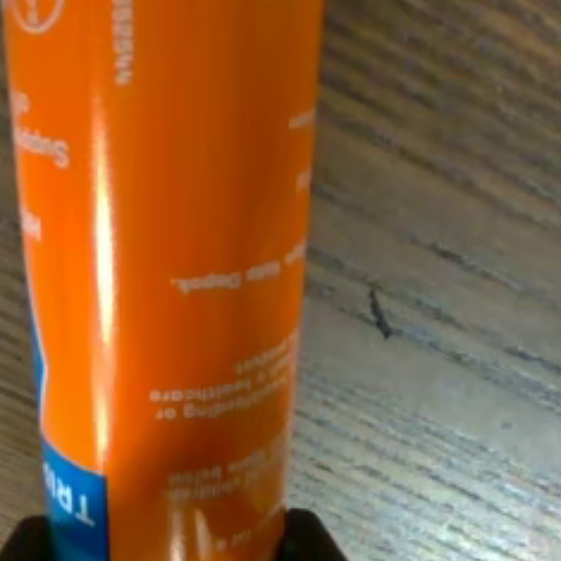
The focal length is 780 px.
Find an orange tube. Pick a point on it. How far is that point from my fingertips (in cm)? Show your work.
Where the fingertips would meet: at (169, 555), depth ≈ 9.5 cm
Orange tube: at (163, 280), depth ≈ 6.2 cm
Ahead = object depth − fingertip depth = 6.2 − 9.5 = -3.3 cm
Right of the fingertips ≈ 0.0 cm
Down from the fingertips ≈ -3.4 cm
Total distance = √(ahead² + right² + down²) = √((-3.3)² + 0.0² + (-3.4)²) = 4.7 cm
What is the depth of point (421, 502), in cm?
10.6
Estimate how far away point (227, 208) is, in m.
0.061
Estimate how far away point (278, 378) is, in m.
0.070
